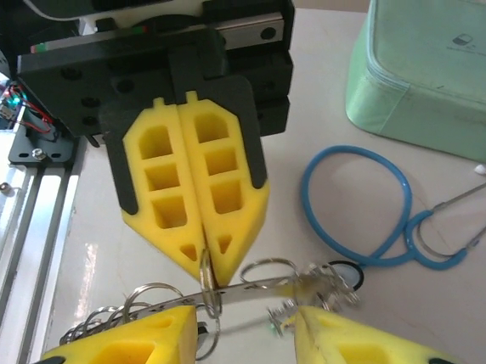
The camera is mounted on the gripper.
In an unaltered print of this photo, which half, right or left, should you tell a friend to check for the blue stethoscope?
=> Right
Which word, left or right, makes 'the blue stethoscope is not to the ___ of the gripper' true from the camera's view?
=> Left
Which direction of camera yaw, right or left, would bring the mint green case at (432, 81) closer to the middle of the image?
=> Right
